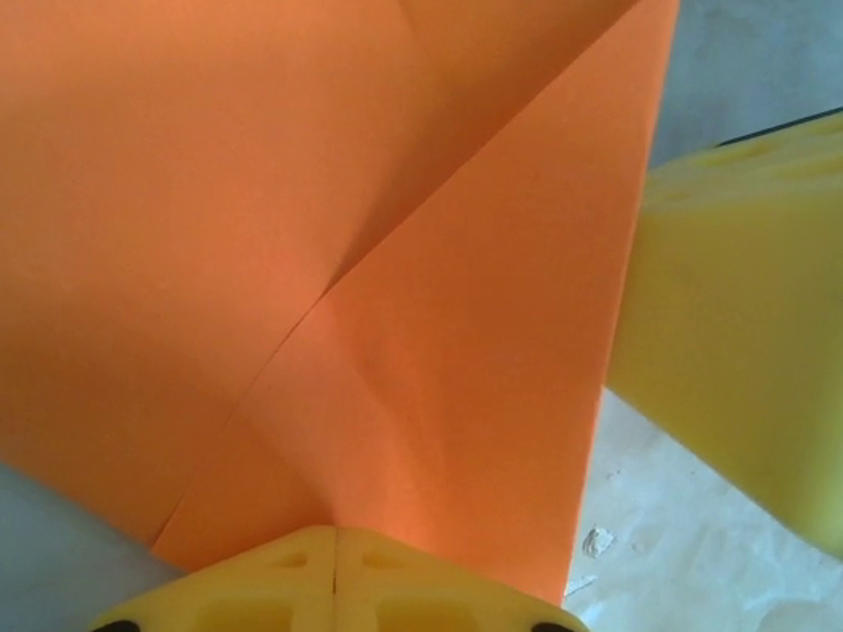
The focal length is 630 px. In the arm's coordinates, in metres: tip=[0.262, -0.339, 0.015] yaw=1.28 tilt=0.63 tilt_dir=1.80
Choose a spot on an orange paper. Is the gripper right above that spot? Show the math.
Orange paper: pixel (240, 236)
Going straight down, the gripper lands at: (325, 549)
Gap right in the image ≈ -0.014 m
Gap up in the image ≈ 0.047 m
Image right, in the arm's axes = (cos(yaw), sin(yaw)) = (cos(1.28), sin(1.28)) = (0.287, 0.958)
Image up, in the arm's axes = (-sin(yaw), cos(yaw)) = (-0.958, 0.287)
Move = gap right · image right + gap up · image up = -0.014 · (0.287, 0.958) + 0.047 · (-0.958, 0.287) = (-0.049, 0.000) m
Goal = tip + move = (0.262, -0.339) + (-0.049, 0.000) = (0.213, -0.339) m
Length of the move = √((-0.049)² + 0.000²) = 0.049 m
Lined up (within 0.02 m)? 0.049 ≥ 0.02, so no
